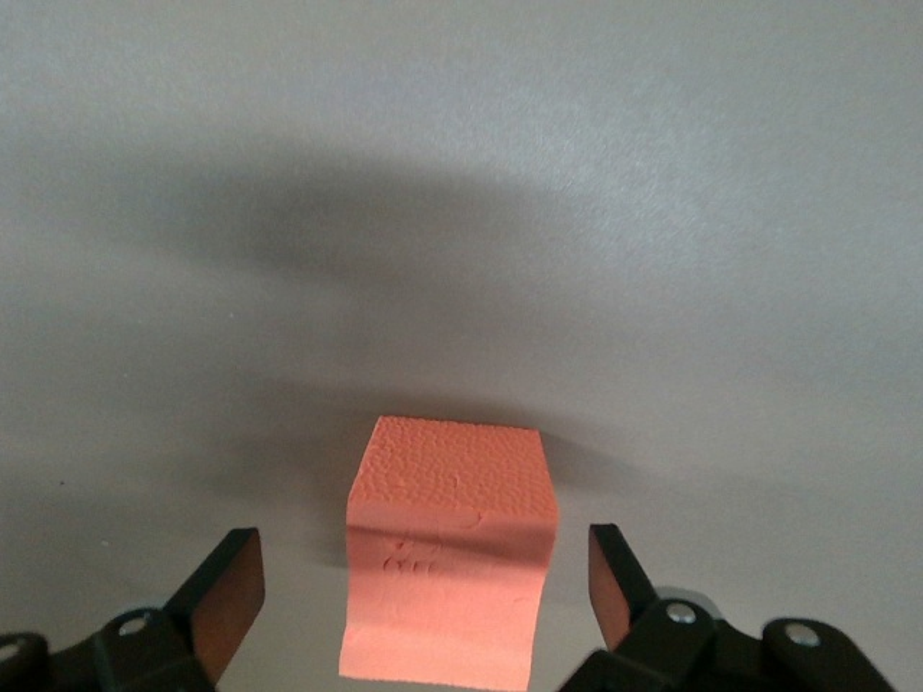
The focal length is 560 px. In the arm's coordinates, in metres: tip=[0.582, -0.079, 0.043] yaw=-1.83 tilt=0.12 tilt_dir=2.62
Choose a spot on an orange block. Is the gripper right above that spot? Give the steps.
Orange block: at (452, 564)
Going straight down, the gripper lands at: (428, 551)
Offset right in the image ≈ 0.007 m
Offset up in the image ≈ 0.004 m
Image right, in the arm's axes = (cos(yaw), sin(yaw)) = (cos(-1.83), sin(-1.83)) = (-0.256, -0.967)
Image up, in the arm's axes = (-sin(yaw), cos(yaw)) = (0.967, -0.256)
Move = offset right * image right + offset up * image up = 0.007 * (-0.256, -0.967) + 0.004 * (0.967, -0.256) = (0.002, -0.008) m
New position = tip + move = (0.582, -0.079) + (0.002, -0.008) = (0.584, -0.087) m
Distance to move = sqrt(0.002^2 + (-0.008)^2) = 0.008 m
Lined up (within 0.02 m)? 0.008 < 0.02, so yes
